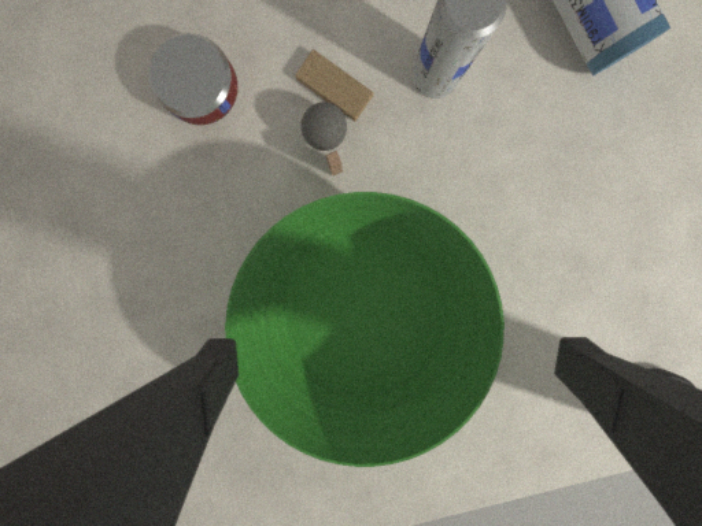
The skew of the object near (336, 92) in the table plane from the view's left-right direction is 35°.
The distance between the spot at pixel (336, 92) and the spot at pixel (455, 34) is 0.152 m.
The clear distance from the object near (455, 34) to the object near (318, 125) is 0.087 m.
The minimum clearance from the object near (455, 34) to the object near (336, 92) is 0.046 m.
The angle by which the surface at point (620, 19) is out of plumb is 58°.
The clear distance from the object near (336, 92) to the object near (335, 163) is 0.047 m.
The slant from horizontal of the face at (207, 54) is 1°.
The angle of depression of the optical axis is 86°.
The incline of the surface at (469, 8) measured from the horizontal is 0°.
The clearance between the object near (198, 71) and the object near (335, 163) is 0.123 m.
